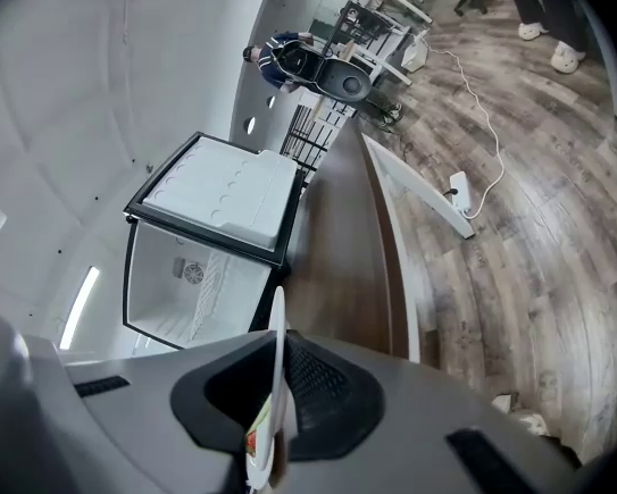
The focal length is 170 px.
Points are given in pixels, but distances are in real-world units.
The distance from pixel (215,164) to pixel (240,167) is 0.08 m.
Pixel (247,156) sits 0.51 m from the camera.
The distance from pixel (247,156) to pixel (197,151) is 0.16 m.
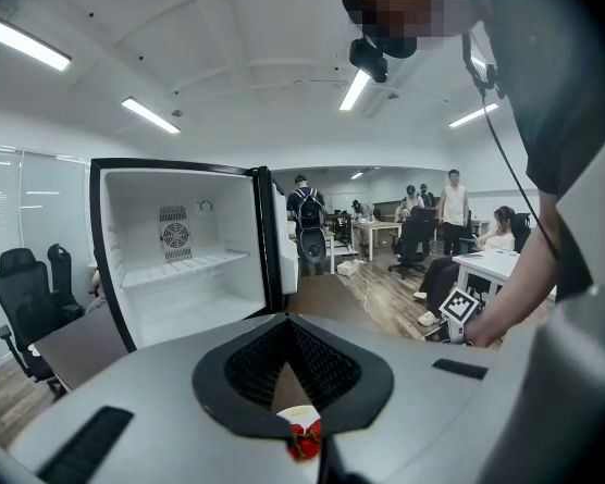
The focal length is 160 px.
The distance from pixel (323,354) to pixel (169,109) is 4.43 m.
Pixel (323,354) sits 0.08 m from the camera.
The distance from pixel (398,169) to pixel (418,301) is 3.45 m.
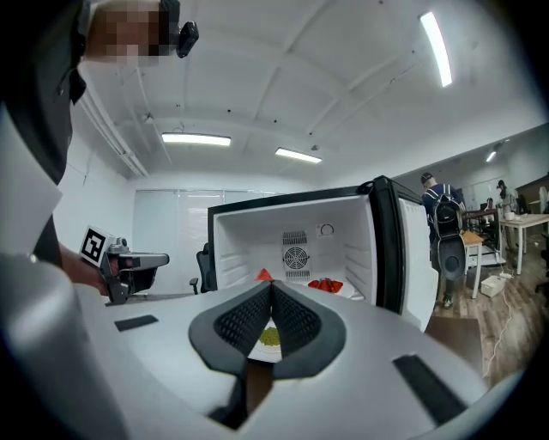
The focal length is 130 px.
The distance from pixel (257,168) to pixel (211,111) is 1.94 m.
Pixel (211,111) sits 2.11 m from the camera.
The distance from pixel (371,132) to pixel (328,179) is 1.87 m.
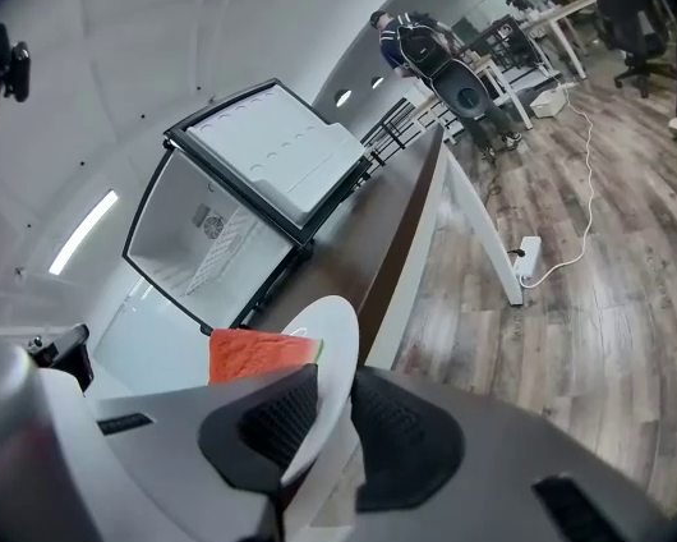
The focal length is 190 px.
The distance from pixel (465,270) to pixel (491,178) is 0.97 m.
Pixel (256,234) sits 0.67 m from the camera.
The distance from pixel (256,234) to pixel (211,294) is 0.28 m.
